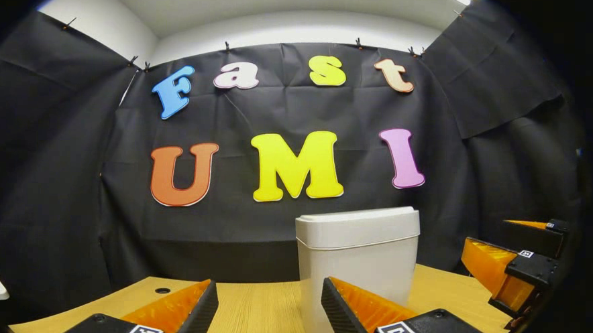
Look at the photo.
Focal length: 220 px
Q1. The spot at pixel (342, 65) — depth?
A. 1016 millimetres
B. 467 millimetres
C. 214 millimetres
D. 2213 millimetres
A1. A.

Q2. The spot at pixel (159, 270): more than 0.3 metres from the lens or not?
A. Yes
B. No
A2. A.

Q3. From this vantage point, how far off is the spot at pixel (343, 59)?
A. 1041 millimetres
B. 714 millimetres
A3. A.

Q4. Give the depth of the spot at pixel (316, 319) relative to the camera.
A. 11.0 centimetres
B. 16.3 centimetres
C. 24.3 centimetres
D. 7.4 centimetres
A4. C.

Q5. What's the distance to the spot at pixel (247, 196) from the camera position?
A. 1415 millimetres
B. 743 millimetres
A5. B.

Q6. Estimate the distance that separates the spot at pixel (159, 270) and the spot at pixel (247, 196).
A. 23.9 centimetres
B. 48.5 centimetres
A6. B.

